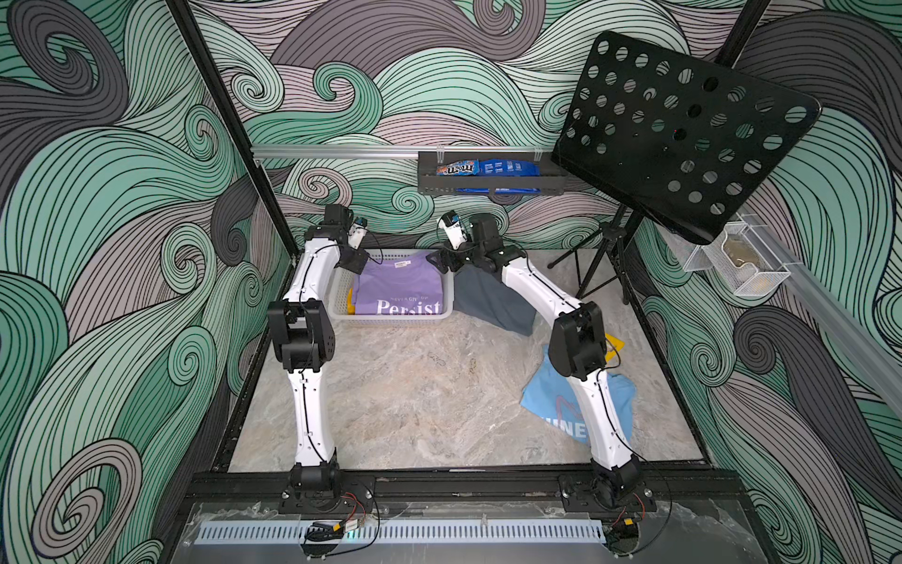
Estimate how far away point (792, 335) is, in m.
0.66
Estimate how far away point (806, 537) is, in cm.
63.5
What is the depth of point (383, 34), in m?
0.78
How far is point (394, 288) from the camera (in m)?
1.07
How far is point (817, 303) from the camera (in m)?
0.58
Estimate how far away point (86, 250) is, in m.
0.54
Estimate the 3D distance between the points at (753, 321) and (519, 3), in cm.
85.4
